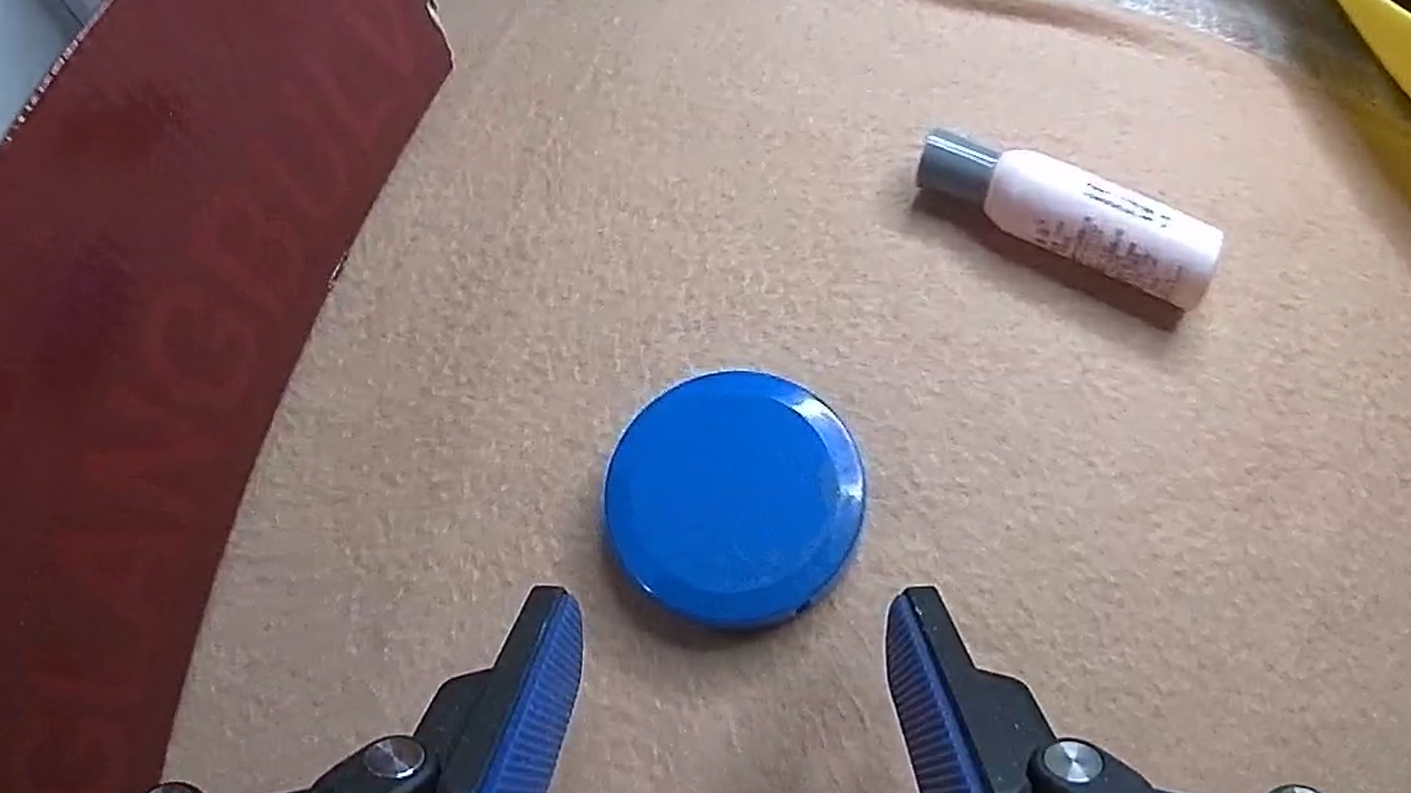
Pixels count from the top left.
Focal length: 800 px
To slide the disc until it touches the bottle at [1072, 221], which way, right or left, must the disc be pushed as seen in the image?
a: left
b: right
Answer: b
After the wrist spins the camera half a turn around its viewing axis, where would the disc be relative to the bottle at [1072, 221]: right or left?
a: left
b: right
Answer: b
